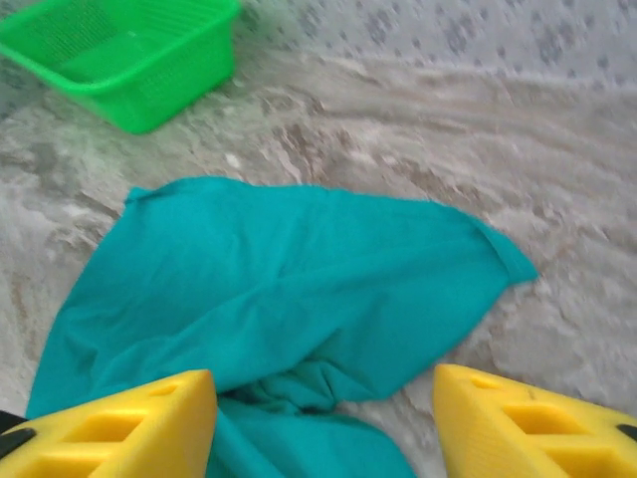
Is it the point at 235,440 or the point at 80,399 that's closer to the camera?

The point at 235,440

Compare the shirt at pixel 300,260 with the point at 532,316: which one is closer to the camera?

The point at 532,316

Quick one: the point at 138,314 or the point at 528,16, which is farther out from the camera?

The point at 528,16

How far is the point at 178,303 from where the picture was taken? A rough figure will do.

Roughly 350 millimetres

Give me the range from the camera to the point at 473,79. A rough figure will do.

Roughly 506 millimetres

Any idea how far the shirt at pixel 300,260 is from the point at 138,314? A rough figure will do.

Roughly 154 millimetres

